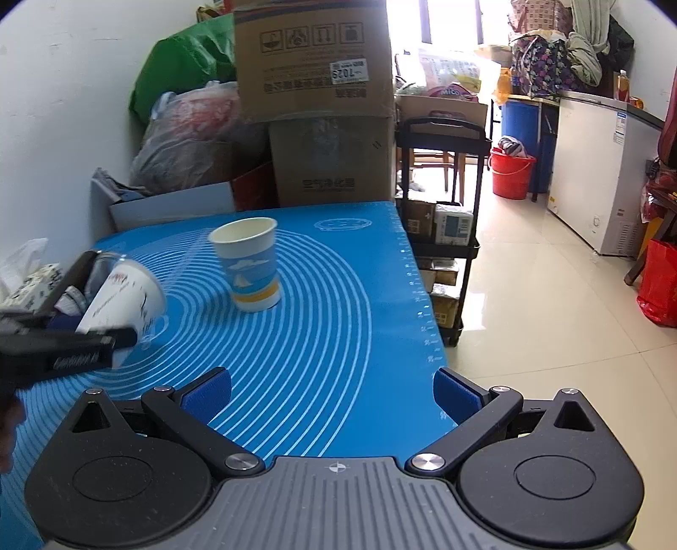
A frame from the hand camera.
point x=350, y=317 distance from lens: 12 inches
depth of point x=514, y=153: 70 inches
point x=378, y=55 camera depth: 15 inches
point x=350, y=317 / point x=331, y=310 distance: 1 inch
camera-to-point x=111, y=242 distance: 23 inches
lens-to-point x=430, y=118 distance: 22 inches
